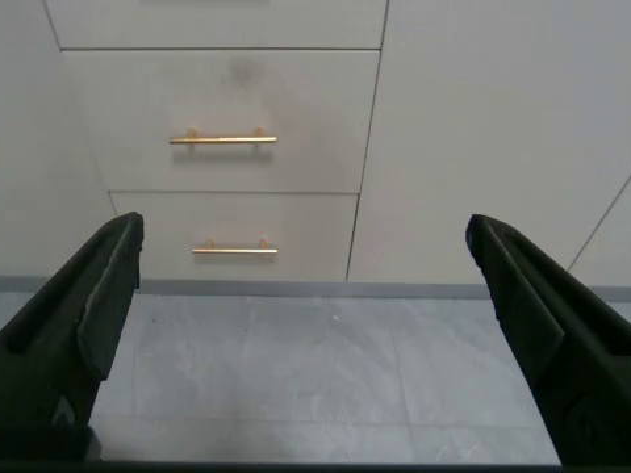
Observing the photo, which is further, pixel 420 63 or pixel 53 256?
pixel 53 256

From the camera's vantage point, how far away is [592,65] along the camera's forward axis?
63.3 centimetres

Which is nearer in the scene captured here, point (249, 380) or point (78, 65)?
point (78, 65)

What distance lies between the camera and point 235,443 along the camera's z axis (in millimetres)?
744

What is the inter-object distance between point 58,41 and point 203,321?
573 millimetres

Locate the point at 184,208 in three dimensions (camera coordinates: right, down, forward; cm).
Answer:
(-23.9, -5.2, 76.1)

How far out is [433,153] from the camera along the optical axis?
2.355 ft

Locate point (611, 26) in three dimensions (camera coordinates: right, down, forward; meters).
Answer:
(0.387, -0.276, 0.597)

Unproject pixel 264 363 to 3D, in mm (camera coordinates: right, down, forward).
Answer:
(-102, 249, 838)

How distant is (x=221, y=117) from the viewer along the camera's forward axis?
0.637 m

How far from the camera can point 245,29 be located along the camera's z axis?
55.2 centimetres

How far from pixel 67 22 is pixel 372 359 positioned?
750 mm

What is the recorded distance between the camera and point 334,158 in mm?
707

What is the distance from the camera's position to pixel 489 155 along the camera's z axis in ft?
2.404

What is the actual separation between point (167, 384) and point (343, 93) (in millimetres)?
613

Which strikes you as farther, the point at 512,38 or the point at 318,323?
the point at 318,323

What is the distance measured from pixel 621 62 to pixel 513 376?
556 millimetres

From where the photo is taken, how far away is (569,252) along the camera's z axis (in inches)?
35.43

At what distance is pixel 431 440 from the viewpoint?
2.510ft

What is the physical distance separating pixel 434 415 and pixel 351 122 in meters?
0.537

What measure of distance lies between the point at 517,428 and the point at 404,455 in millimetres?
209
